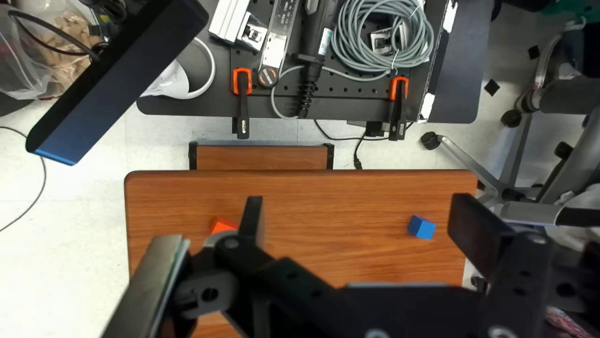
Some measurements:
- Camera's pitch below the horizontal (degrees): 74°
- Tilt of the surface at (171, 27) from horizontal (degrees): 44°
